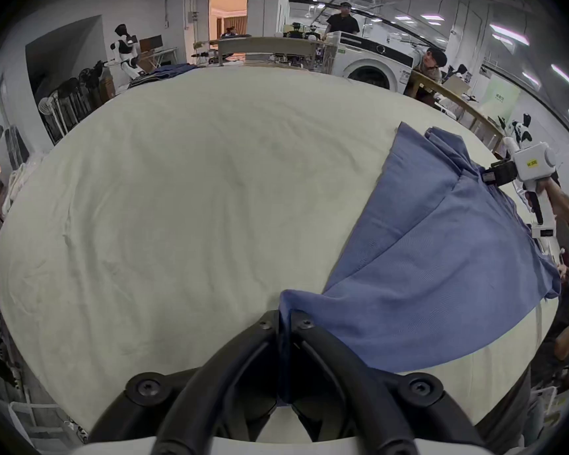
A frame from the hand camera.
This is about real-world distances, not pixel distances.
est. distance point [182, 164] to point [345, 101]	40.7 centimetres
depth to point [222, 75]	48.4 centimetres
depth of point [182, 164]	18.0 centimetres
